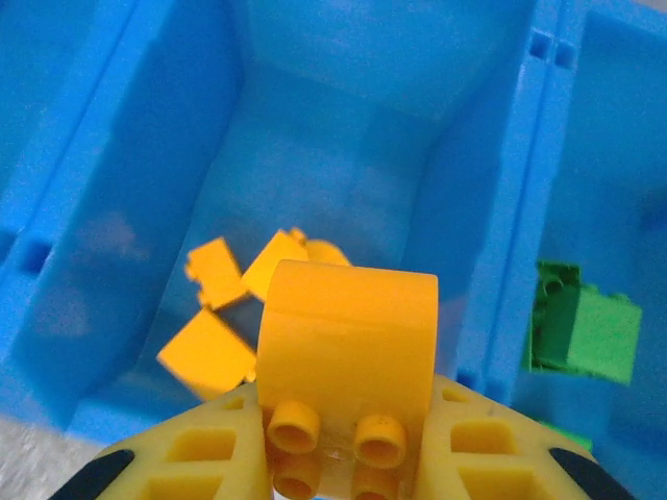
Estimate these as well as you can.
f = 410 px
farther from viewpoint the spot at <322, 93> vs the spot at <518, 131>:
spot at <322, 93>
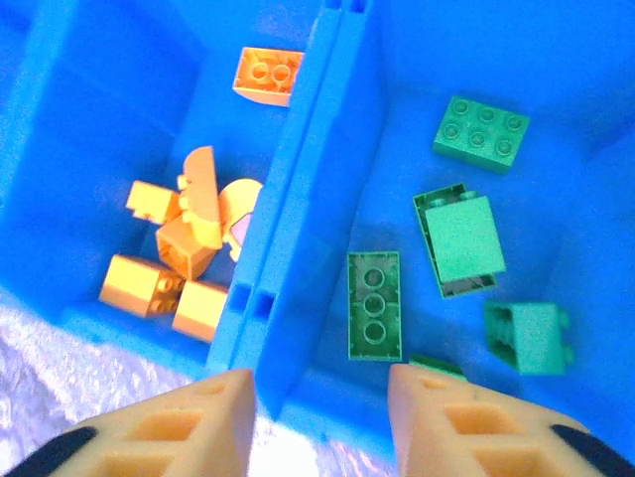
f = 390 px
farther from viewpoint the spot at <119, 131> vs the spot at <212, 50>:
spot at <212, 50>
